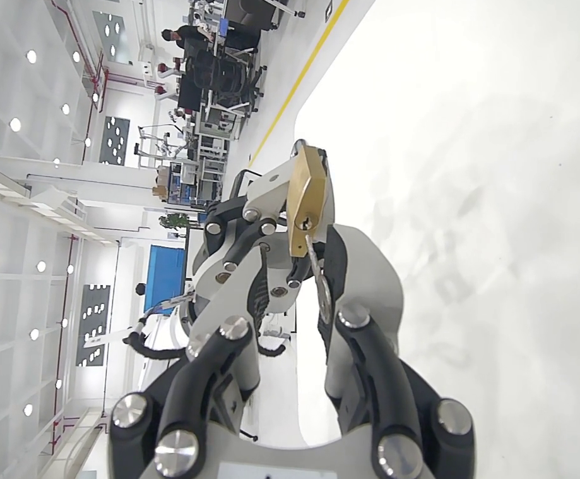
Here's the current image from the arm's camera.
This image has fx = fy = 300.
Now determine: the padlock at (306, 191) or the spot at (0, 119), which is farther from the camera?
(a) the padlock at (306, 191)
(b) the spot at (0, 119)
(b) the spot at (0, 119)
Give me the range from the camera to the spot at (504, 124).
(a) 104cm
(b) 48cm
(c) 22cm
(c) 22cm
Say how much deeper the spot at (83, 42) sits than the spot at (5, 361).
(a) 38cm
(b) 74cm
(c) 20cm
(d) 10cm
(b) 74cm
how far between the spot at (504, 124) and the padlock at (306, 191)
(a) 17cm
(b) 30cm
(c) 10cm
(a) 17cm
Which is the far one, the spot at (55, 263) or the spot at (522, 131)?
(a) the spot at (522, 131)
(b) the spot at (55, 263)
(b) the spot at (55, 263)
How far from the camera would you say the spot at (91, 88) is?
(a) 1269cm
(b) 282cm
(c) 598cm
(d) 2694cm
(c) 598cm
